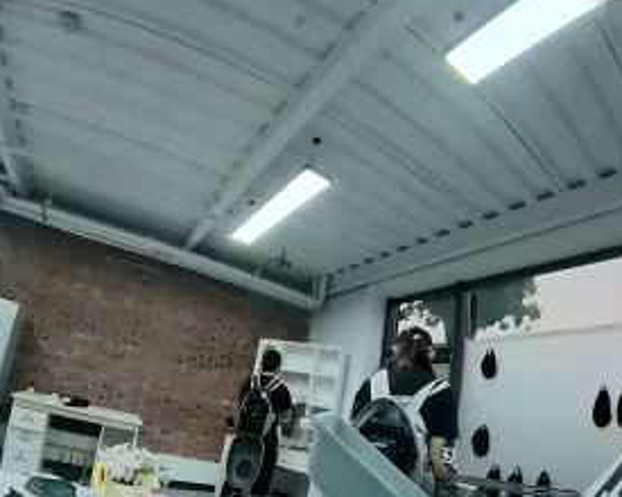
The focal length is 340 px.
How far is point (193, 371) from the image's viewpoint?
361.8 cm

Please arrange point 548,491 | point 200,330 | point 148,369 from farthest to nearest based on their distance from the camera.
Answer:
point 200,330
point 148,369
point 548,491

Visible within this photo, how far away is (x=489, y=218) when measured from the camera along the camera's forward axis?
2978 millimetres

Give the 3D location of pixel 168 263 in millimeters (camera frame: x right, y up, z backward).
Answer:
(-1675, -130, -3852)

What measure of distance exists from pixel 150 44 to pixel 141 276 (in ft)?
8.456

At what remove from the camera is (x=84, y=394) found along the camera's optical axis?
2.851 meters

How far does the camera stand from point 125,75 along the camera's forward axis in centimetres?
199.7

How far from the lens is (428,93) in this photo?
2029mm

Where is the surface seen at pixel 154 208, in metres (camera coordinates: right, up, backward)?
(-1.638, 0.476, -3.473)

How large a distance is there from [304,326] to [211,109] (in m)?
3.213

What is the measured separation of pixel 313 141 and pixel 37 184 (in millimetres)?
2983

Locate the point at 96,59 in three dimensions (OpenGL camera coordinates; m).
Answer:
(-1.276, 1.275, -1.868)

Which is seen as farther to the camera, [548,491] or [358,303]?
[358,303]

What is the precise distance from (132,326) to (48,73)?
260.4 cm

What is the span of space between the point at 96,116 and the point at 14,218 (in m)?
1.834

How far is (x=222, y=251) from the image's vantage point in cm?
424.7

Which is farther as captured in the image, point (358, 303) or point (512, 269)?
point (358, 303)

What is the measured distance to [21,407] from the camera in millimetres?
2058

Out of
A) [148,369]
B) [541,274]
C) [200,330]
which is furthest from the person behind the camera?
[200,330]

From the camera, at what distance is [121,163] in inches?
110.95

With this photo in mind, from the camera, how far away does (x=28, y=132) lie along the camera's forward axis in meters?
2.387

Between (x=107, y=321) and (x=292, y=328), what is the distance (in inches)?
94.70

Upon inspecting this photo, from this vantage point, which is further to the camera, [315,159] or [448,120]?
[315,159]
